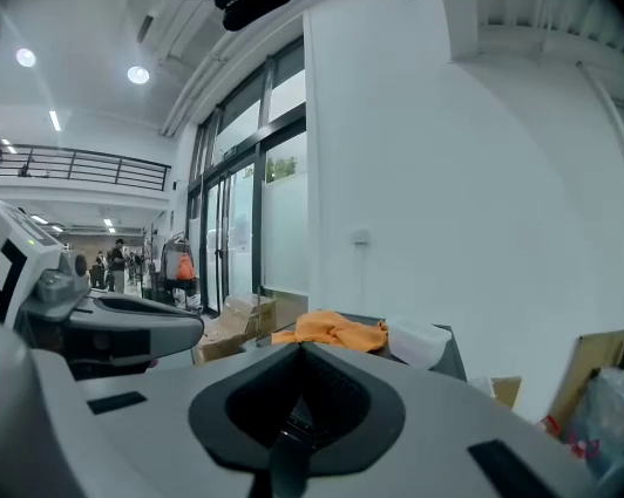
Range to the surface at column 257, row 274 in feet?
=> The depth of the surface at column 257, row 274 is 6.7 feet.
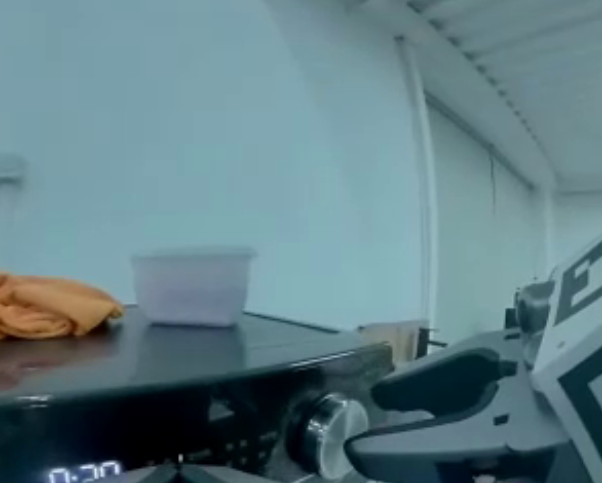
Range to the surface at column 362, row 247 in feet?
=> The depth of the surface at column 362, row 247 is 4.9 feet.
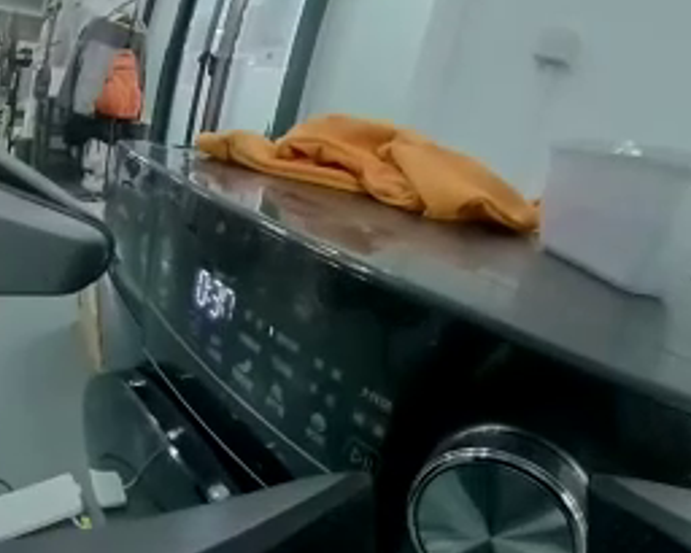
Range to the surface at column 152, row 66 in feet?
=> The depth of the surface at column 152, row 66 is 10.5 feet.
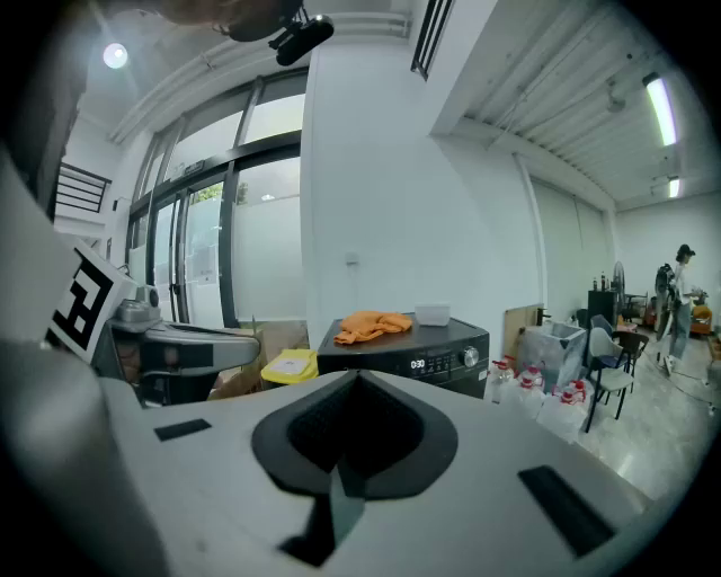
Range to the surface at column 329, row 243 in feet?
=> The depth of the surface at column 329, row 243 is 4.1 feet.
